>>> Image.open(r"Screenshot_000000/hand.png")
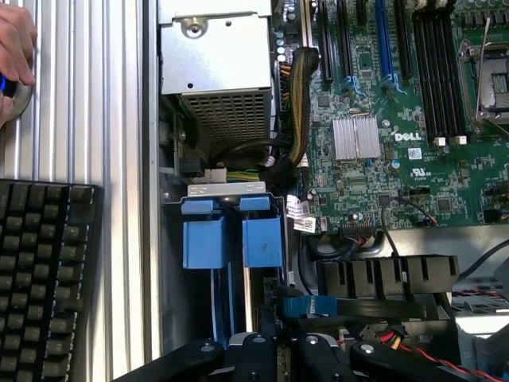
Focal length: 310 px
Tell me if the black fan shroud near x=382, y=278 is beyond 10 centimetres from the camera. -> yes
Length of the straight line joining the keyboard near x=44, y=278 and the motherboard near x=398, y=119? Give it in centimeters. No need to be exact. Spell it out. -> thirty-eight centimetres
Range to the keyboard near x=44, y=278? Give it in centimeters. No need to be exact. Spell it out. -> twenty-nine centimetres
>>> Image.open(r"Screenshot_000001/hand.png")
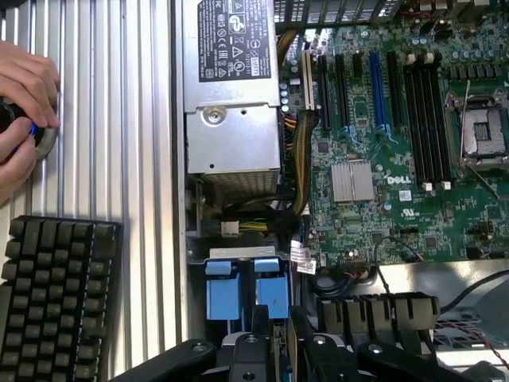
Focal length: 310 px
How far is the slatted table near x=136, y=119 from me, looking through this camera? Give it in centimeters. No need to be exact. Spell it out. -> thirty-nine centimetres
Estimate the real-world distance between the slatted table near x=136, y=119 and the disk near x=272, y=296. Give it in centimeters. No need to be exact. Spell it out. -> twenty-nine centimetres
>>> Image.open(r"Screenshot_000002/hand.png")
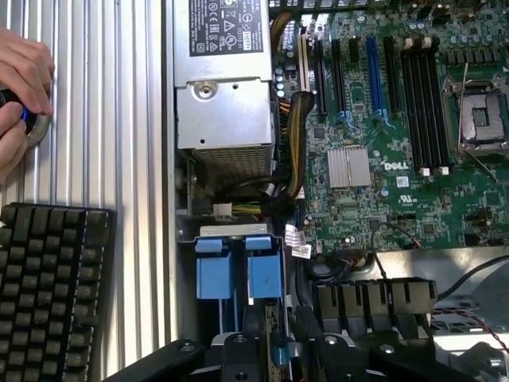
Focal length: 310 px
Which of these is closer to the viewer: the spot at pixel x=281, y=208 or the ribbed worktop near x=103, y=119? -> the spot at pixel x=281, y=208
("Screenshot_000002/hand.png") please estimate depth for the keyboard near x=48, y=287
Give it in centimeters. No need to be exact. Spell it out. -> thirty-three centimetres
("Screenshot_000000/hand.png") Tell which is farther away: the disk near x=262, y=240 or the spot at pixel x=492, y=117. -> the spot at pixel x=492, y=117
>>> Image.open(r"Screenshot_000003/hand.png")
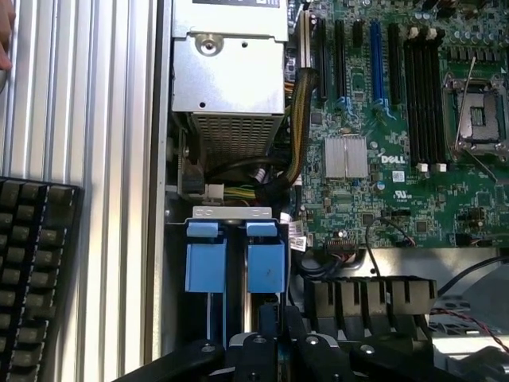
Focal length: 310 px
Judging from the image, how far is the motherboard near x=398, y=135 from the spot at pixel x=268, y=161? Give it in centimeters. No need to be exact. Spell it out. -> seventeen centimetres
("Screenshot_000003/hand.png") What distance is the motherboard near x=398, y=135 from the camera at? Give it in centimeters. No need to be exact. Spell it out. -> thirty-three centimetres
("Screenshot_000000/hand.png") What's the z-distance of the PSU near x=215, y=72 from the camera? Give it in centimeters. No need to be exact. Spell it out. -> eighteen centimetres
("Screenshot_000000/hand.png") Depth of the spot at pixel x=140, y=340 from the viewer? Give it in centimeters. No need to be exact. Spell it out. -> thirty-two centimetres
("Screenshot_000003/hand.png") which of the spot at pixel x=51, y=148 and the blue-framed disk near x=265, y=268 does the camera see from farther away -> the spot at pixel x=51, y=148
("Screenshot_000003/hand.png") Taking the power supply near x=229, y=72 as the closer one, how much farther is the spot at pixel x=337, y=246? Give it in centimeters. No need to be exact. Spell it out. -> fourteen centimetres
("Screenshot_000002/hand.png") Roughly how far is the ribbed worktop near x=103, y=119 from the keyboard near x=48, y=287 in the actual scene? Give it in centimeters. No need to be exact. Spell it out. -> twenty centimetres
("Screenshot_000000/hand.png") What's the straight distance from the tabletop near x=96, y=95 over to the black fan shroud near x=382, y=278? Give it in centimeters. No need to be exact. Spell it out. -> thirty-five centimetres
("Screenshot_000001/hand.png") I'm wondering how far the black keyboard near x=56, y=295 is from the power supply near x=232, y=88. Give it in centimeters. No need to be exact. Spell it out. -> twenty-nine centimetres
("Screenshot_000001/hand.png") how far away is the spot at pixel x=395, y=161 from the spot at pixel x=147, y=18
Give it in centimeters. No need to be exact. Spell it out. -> thirty-six centimetres
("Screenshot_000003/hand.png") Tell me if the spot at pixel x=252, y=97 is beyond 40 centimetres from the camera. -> no
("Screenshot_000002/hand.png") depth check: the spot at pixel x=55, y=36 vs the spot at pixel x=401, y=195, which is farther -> the spot at pixel x=55, y=36
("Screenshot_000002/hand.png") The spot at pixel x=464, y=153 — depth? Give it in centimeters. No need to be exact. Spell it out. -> thirty-four centimetres
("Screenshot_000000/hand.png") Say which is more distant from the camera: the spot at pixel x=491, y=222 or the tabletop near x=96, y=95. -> the tabletop near x=96, y=95
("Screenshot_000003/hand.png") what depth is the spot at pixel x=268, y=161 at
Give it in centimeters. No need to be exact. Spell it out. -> twenty-four centimetres
